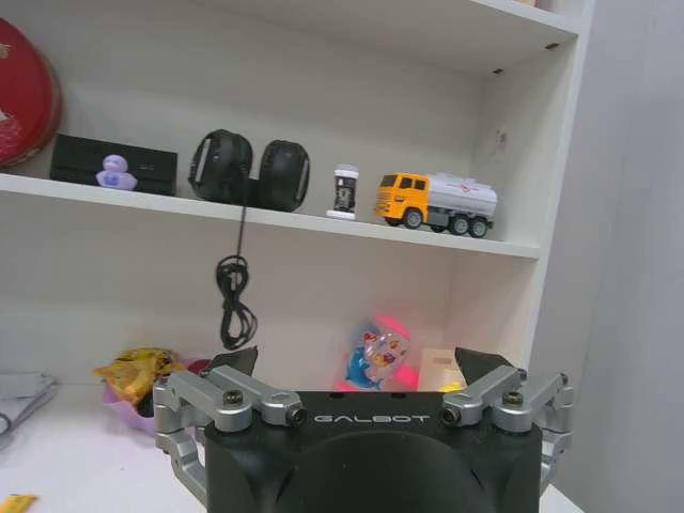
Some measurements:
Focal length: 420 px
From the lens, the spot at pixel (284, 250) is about 80 cm away.
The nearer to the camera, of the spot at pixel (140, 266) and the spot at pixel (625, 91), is the spot at pixel (140, 266).
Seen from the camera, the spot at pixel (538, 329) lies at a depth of 102 cm.
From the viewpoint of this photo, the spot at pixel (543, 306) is 101 cm away.
